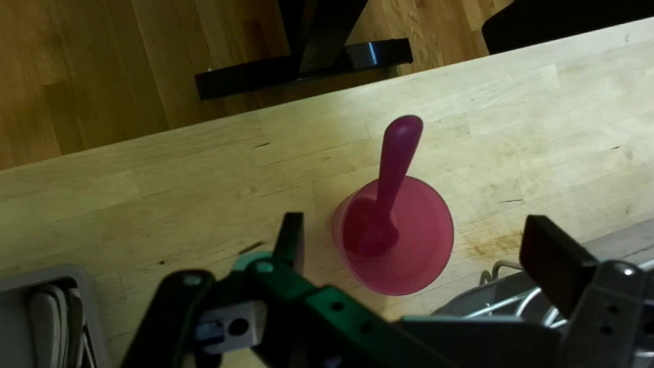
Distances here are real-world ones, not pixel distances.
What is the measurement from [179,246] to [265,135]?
0.108 m

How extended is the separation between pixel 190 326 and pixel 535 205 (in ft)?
1.170

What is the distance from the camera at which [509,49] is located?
1268 mm

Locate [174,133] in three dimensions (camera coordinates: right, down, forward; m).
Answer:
(-0.117, -0.039, 0.316)

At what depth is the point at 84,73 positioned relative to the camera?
1.128 meters

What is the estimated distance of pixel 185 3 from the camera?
3.873ft

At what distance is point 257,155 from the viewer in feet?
1.070

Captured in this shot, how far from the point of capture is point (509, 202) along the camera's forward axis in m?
0.365

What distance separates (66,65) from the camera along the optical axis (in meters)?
1.122

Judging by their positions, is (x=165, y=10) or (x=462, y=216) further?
(x=165, y=10)

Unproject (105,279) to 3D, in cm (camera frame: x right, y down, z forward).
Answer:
(-16.4, 7.1, 30.3)

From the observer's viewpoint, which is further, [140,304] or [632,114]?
[632,114]

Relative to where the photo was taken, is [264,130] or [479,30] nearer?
[264,130]

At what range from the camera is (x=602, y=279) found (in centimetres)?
10.6

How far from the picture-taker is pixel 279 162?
1.080 ft

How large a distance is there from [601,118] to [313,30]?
60.1cm

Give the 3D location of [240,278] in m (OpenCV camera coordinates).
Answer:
(-0.024, 0.026, 0.114)

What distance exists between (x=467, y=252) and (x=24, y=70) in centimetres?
125.3

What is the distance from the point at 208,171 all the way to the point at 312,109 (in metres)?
0.097

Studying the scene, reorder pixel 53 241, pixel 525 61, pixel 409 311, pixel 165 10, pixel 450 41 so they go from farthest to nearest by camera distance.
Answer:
1. pixel 450 41
2. pixel 165 10
3. pixel 525 61
4. pixel 409 311
5. pixel 53 241

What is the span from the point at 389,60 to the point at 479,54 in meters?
0.374

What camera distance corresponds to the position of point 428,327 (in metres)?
0.092

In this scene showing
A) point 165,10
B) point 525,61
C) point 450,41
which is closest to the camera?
point 525,61
